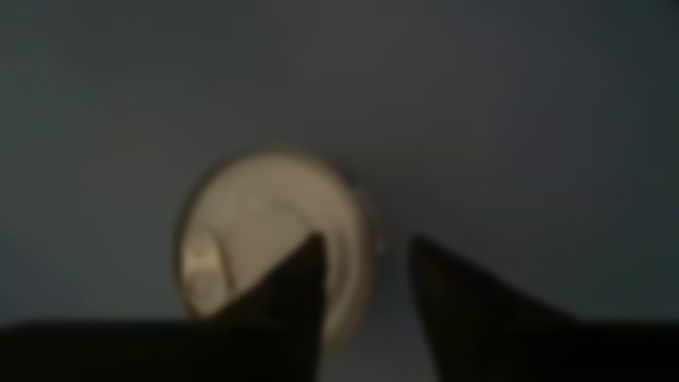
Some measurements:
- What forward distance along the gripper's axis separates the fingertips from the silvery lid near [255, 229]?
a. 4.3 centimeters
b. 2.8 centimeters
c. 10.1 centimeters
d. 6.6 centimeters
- b.
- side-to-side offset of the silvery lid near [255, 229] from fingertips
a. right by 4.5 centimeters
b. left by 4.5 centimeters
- b.
